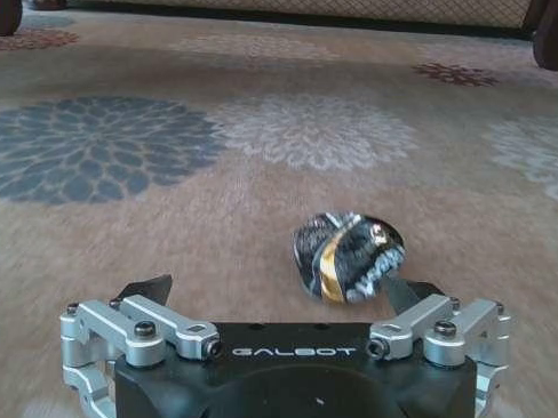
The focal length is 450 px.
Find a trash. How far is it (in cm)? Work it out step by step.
Location: (347, 257)
Edges: (294, 258), (404, 258)
Span in pixels = 404 - 294 = 110 px
Physical span ≈ 9.1 cm
Depth = focal length * physical span / span in pixels = 450 * 9.1 / 110 = 37.2 cm
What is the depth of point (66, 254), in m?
0.409
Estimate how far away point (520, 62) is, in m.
1.287
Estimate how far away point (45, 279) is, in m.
0.378
